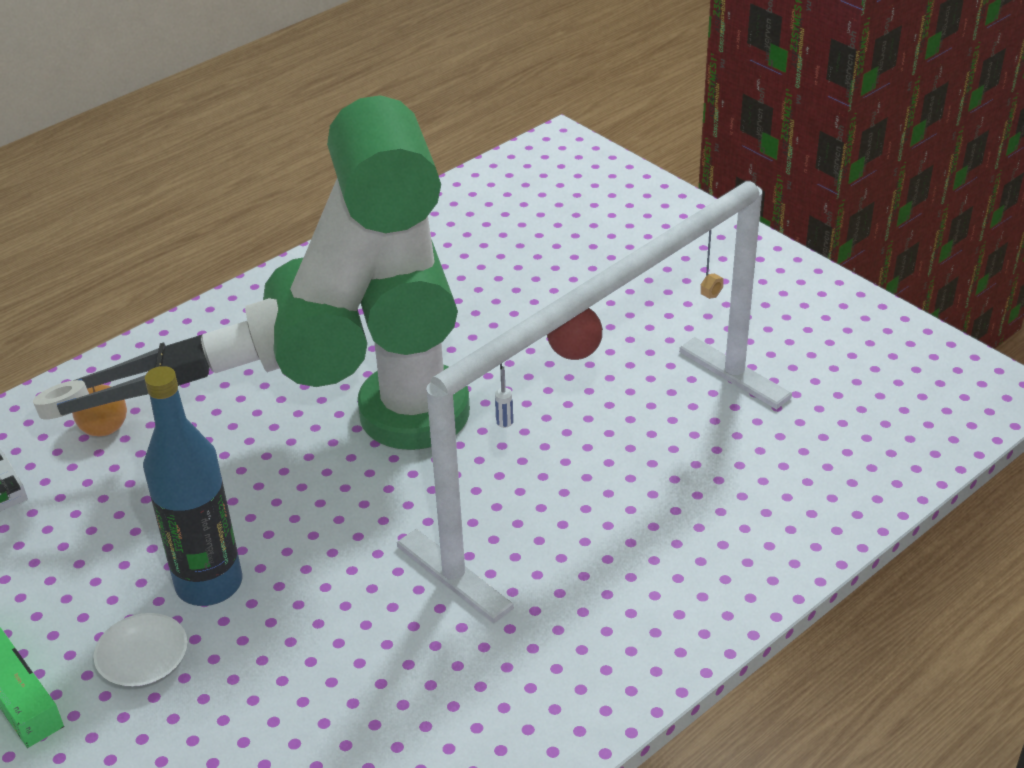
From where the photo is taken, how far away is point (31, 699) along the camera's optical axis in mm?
1524

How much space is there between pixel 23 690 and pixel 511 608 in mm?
511

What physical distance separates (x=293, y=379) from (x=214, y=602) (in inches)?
10.49

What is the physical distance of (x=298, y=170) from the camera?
13.147 ft

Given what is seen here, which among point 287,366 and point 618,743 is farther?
point 287,366

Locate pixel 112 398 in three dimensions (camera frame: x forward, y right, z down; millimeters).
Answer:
(1707, -451, 16)

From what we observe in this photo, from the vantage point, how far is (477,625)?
163.0 cm

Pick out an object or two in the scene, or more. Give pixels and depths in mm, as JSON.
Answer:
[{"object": "bottle", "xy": [189, 499], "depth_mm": 1556}]

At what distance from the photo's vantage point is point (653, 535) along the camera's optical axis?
1.723 m

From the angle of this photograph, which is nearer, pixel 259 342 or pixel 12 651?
pixel 12 651

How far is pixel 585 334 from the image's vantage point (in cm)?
159.4

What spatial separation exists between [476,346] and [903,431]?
55.5 centimetres

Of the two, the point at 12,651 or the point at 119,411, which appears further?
the point at 119,411

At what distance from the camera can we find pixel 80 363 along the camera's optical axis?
198.4 centimetres

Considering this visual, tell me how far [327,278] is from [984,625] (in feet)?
5.371

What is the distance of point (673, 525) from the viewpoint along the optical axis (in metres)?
1.734

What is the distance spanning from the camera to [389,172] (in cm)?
158.9

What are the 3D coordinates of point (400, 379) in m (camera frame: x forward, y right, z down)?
(1.803, -0.133, -0.005)
